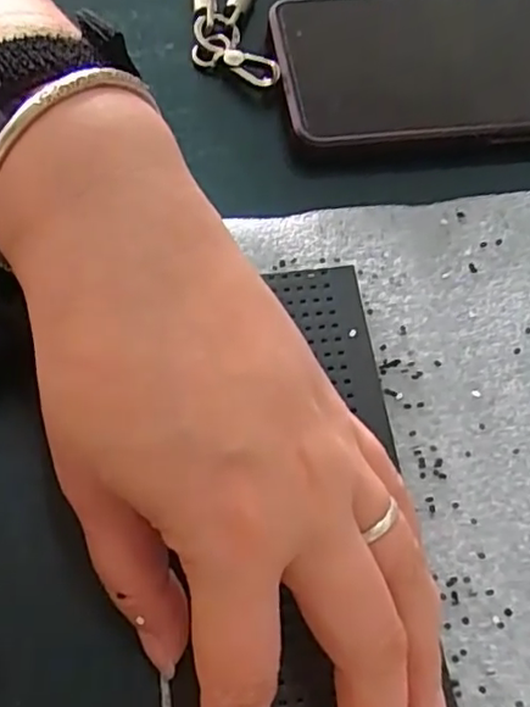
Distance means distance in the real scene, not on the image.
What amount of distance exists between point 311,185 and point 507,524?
151 millimetres

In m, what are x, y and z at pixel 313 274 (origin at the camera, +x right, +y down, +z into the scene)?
(0.017, -0.029, 0.252)

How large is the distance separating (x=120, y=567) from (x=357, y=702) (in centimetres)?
6.8

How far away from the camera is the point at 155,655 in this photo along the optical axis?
194mm

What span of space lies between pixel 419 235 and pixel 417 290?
0.024m

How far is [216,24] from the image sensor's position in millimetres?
291

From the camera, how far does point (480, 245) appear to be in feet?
0.885

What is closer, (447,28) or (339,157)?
(339,157)

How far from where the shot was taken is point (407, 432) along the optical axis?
0.784ft

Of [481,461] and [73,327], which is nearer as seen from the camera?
[73,327]

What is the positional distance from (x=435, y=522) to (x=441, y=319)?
2.84 inches

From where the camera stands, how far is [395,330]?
251mm

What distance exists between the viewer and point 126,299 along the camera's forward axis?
0.520ft

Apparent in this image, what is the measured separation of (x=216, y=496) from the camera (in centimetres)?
15.4

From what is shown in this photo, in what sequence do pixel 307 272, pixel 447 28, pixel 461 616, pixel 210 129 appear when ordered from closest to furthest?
pixel 461 616, pixel 307 272, pixel 210 129, pixel 447 28

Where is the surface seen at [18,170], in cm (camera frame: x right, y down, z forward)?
(-6.1, -4.6, 16.4)

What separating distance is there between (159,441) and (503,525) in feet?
0.436

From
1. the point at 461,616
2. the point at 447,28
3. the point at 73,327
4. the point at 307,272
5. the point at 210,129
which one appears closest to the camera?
the point at 73,327

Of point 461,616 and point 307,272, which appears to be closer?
point 461,616

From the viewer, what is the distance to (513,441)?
24.3 cm

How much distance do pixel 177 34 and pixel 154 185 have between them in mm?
158

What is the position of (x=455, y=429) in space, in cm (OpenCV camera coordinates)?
(6.3, 2.5, 24.2)

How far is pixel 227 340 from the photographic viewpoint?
0.540ft
